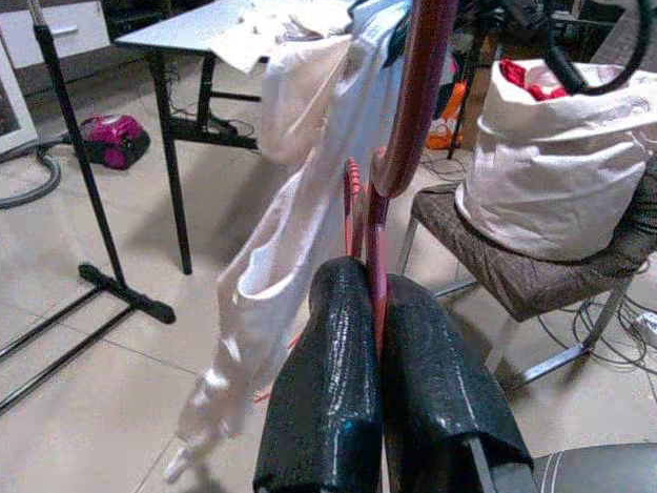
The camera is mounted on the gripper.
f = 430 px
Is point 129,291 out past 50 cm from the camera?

yes

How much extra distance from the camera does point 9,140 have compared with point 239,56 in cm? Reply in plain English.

79.3 cm, approximately.

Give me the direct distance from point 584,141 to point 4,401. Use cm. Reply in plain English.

roughly 127.6 cm

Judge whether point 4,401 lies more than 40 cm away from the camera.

yes

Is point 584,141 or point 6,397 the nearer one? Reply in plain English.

I'd say point 584,141.

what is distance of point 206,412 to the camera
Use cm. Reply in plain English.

It's about 55.1 cm away.

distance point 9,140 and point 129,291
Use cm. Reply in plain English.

The distance is about 104.0 cm.

